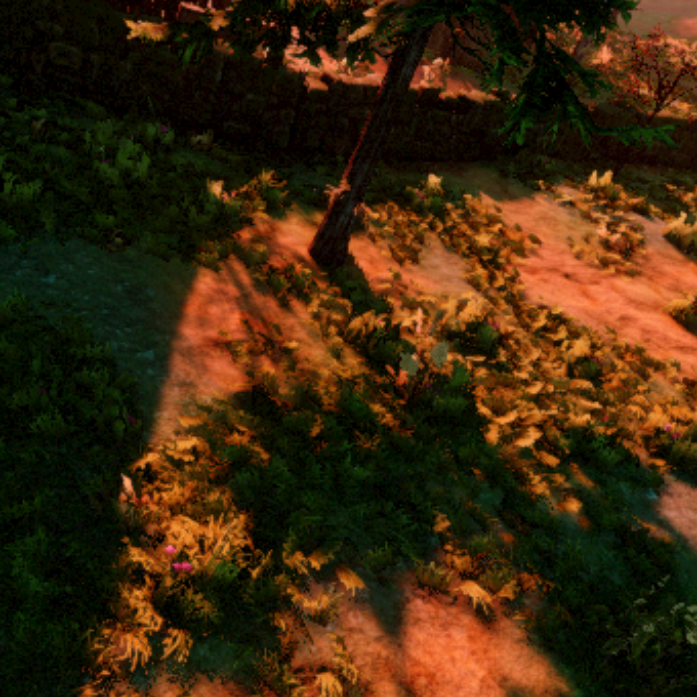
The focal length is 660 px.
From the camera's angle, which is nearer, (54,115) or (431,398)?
(431,398)

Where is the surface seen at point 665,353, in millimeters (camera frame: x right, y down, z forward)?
(3628, 99, 8592)

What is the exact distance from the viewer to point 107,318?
17.9ft

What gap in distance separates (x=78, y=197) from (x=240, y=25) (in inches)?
106

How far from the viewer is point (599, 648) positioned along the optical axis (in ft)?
15.0

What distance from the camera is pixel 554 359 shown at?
24.8 feet

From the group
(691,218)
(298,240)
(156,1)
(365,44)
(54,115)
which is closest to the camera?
(365,44)

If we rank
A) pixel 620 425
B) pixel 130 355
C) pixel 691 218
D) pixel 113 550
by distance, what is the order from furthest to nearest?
pixel 691 218
pixel 620 425
pixel 130 355
pixel 113 550

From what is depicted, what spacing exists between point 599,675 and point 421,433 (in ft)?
7.05

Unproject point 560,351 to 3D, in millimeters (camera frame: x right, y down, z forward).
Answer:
(2203, 62, 7641)

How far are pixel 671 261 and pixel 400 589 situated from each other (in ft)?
27.9

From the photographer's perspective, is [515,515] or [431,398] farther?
[431,398]

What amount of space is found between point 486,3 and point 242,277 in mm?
3475

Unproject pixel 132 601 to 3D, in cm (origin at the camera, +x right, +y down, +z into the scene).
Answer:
(-125, 146, 354)

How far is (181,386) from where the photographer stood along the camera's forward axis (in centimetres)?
519

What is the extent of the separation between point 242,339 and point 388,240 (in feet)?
10.9

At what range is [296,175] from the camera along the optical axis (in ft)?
30.8

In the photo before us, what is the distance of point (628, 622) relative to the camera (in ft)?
16.5

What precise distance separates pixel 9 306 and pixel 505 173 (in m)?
9.23

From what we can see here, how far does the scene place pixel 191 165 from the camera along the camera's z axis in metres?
8.60

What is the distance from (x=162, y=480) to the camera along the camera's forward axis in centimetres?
435

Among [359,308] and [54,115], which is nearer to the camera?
[359,308]

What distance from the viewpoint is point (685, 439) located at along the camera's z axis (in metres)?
6.96
